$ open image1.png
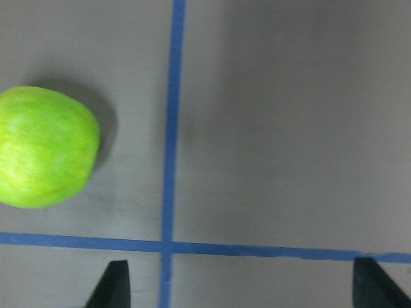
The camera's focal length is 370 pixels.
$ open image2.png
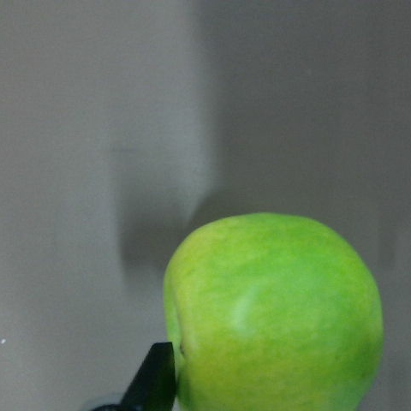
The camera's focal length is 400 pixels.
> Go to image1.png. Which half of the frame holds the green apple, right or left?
left
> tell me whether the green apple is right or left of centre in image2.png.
right
